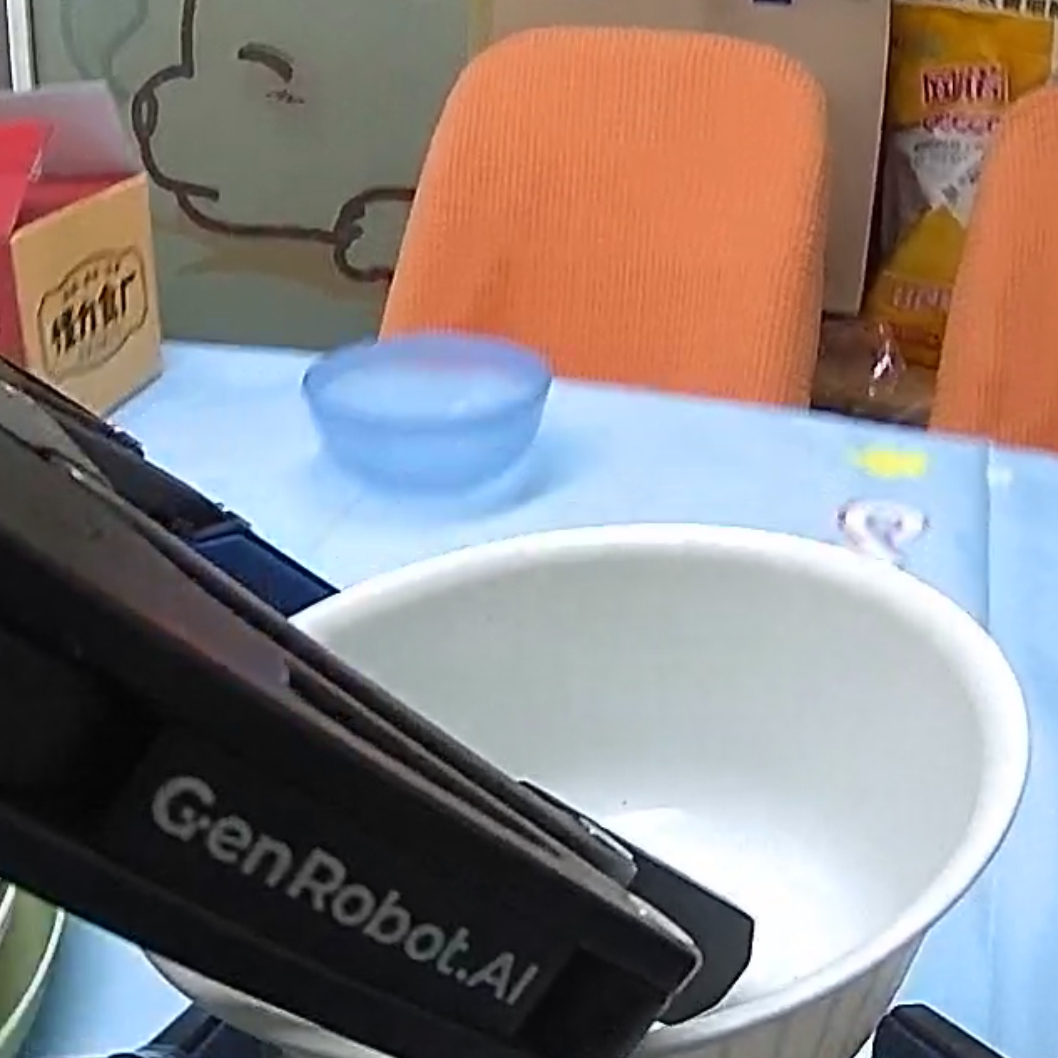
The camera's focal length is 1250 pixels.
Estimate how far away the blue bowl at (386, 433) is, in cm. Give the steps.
Real span ≈ 8.9 cm
Edges: (311, 412), (542, 412)
Apparent span = 542 - 311 = 231 px
Depth = focal length × real span / apparent span = 1250 × 8.9 / 231 = 48.2 cm
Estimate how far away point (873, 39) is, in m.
1.086
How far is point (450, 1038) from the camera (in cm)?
9.6
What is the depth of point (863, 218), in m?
1.159
